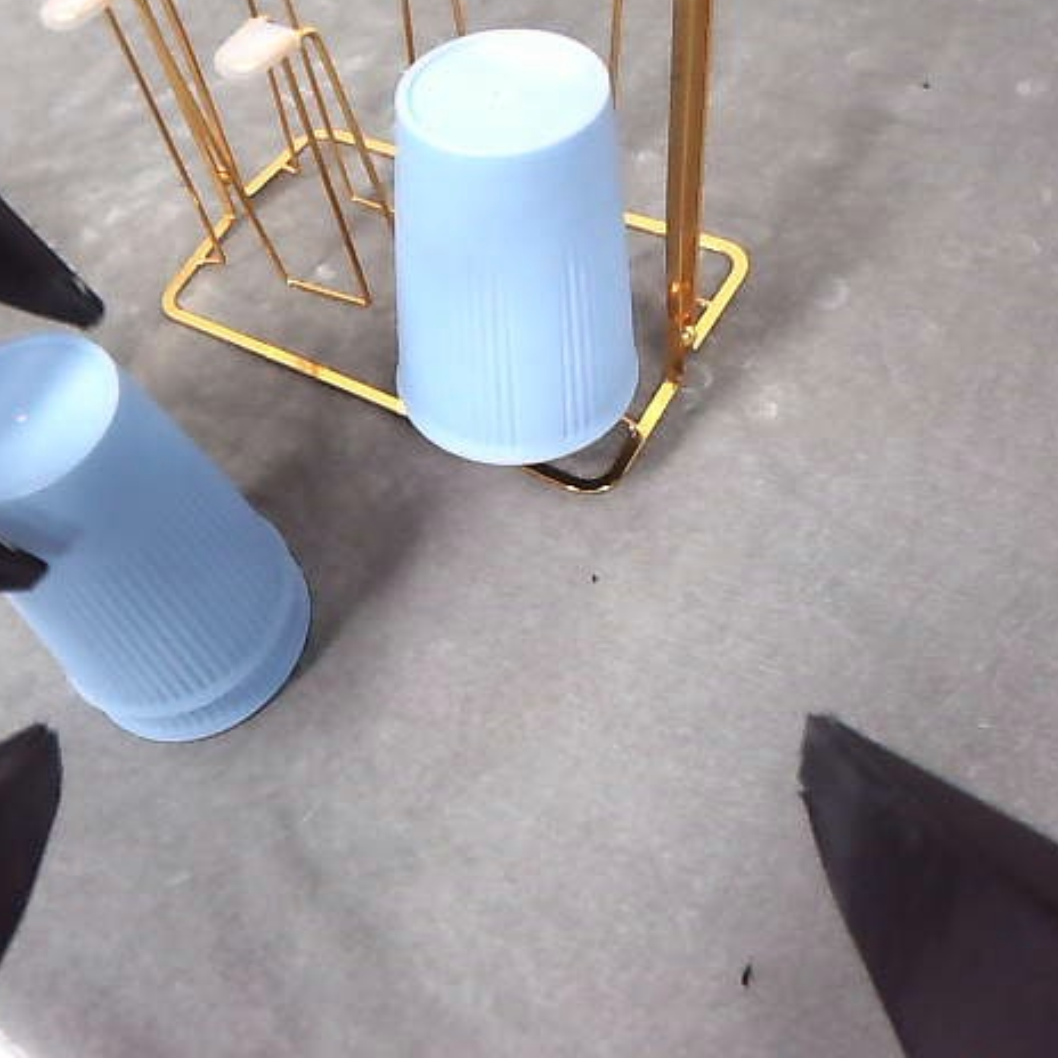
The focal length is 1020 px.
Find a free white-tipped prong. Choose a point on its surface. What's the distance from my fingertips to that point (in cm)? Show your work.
Where the fingertips would meet: pixel (439, 754), depth ~ 12.3 cm
Free white-tipped prong: pixel (251, 49), depth ~ 30.3 cm
Ahead = object depth - fingertip depth = 30.3 - 12.3 = 18.0 cm
Right of the fingertips ~ -5.3 cm
Down from the fingertips ~ -16.4 cm
Total distance = sqrt(ahead**2 + right**2 + down**2) = sqrt(18.0**2 + (-5.3)**2 + (-16.4)**2) = 24.9 cm
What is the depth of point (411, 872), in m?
0.311
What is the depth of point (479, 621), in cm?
35.0
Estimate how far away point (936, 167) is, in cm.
41.5
